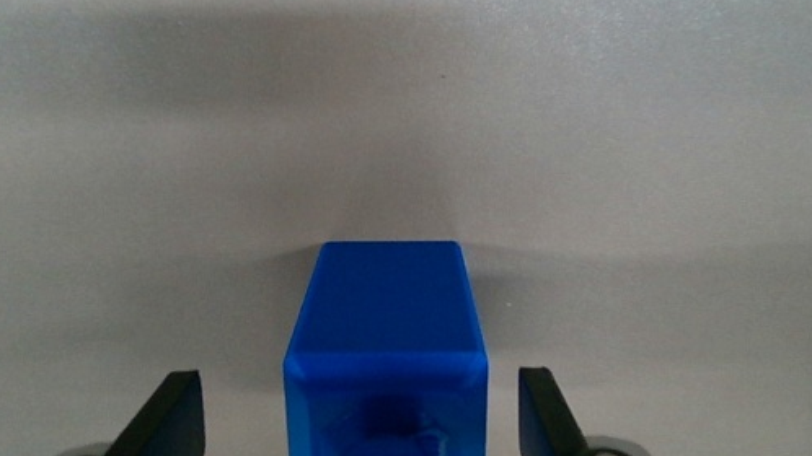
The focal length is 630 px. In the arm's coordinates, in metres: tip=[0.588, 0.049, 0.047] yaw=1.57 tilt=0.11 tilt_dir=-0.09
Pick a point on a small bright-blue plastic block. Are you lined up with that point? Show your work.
Small bright-blue plastic block: at (385, 409)
Going straight down, the gripper lands at: (365, 372)
Error right in the image ≈ 0.006 m
Error up in the image ≈ 0.000 m
Image right, in the arm's axes = (cos(yaw), sin(yaw)) = (cos(1.57), sin(1.57)) = (0.001, 1.000)
Image up, in the arm's axes = (-sin(yaw), cos(yaw)) = (-1.000, 0.001)
Move = error right × image right + error up × image up = 0.006 × (0.001, 1.000) + 0.000 × (-1.000, 0.001) = (0.000, 0.006) m
Goal = tip + move = (0.588, 0.049) + (0.000, 0.006) = (0.588, 0.055) m
Length of the move = √(0.000² + 0.006²) = 0.006 m
Lined up (within 0.02 m)? 0.006 < 0.02, so yes
